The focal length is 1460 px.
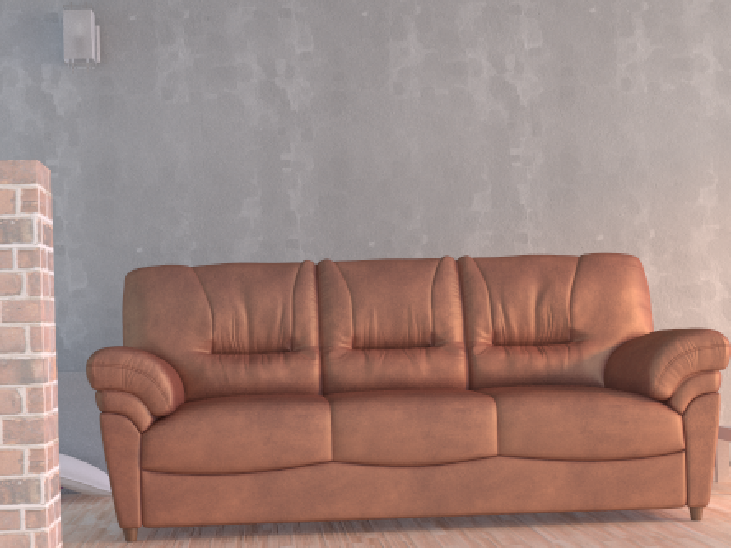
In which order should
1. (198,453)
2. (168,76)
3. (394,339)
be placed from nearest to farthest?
(198,453) → (394,339) → (168,76)

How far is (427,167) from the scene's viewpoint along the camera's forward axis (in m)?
6.69

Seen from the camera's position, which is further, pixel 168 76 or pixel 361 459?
pixel 168 76

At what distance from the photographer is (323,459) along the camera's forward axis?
4.86m

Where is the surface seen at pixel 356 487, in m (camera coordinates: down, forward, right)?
(0.72, 4.87, -0.03)

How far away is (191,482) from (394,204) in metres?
2.22

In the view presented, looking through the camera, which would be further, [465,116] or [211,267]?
[465,116]

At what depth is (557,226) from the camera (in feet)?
22.0

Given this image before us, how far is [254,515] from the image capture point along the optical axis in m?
4.84

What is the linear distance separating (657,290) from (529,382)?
1.46 meters

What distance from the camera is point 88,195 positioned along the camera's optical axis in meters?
6.57

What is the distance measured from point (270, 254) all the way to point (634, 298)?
174cm

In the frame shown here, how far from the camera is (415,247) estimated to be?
6671mm

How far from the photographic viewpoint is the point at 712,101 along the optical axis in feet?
22.3

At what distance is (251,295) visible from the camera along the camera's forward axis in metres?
5.60

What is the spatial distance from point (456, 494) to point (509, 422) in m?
0.30

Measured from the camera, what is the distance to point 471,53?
22.0ft

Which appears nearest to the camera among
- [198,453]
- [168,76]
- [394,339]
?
[198,453]

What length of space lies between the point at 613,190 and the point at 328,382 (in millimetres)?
1969

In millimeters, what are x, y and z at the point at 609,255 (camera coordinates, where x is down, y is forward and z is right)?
(-71, 5814, 970)

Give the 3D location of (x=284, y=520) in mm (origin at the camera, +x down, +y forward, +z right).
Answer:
(825, 4853, -272)

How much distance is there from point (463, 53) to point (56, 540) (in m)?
4.15
